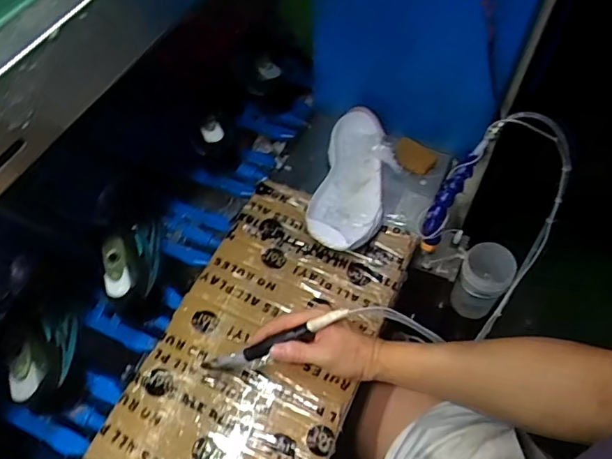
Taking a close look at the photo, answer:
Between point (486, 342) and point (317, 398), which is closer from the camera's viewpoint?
point (486, 342)

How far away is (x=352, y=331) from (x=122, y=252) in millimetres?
301

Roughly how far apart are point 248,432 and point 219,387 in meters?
0.062

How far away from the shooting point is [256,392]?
23.79 inches

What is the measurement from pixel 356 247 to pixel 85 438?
0.403m

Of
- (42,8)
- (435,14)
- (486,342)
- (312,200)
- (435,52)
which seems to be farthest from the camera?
(435,52)

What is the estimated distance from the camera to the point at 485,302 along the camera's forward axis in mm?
778

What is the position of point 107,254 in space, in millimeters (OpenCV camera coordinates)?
(-243, 30, 641)

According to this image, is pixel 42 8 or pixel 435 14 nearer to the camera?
pixel 42 8

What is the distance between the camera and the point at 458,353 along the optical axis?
53.9cm

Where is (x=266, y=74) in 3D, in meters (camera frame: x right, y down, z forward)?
(-0.065, -0.255, 0.858)

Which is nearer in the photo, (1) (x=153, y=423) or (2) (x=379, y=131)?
(1) (x=153, y=423)

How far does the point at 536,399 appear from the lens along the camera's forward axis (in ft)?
1.602

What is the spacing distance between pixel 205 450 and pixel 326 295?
0.234 meters

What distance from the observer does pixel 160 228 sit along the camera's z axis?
784 millimetres

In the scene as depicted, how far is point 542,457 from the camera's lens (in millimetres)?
598

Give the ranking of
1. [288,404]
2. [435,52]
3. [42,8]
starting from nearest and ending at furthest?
[42,8], [288,404], [435,52]

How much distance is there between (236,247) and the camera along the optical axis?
71.1 cm

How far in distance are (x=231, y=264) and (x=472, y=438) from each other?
1.183 feet

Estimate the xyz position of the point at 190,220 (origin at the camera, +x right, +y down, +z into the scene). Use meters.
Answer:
(-0.177, -0.013, 0.799)

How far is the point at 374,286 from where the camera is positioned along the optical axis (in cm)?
68.7

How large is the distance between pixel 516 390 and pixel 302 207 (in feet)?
1.225

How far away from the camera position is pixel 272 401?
23.61 inches
